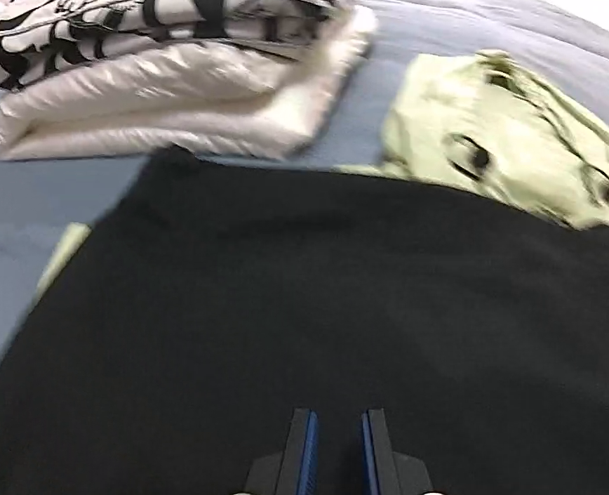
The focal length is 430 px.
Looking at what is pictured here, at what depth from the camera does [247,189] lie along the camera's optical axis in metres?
0.251

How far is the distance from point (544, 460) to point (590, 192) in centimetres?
25.2

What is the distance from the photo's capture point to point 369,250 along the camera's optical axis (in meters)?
0.226

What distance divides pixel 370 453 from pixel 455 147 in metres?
0.274

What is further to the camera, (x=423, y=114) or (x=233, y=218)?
(x=423, y=114)

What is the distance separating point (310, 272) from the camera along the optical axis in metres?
0.213

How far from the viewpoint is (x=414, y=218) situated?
0.797ft

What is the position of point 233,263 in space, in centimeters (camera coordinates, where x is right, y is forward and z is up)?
(-3.6, 21.5, -0.8)

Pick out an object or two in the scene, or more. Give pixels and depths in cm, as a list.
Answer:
- black garment (420,338): 18.9 cm
- crumpled green garment (518,142): 33.6 cm

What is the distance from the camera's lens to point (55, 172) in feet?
0.957

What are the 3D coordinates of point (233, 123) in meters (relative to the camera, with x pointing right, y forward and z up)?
(-0.048, 0.279, 0.083)

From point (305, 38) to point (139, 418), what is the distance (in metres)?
0.247

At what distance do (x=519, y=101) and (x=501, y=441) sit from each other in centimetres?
36.2

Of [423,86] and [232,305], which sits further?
[423,86]

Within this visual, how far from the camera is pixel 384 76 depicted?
41.4 centimetres

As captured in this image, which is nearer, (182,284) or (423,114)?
(182,284)

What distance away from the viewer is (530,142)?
1.107 ft

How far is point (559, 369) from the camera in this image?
0.175 metres
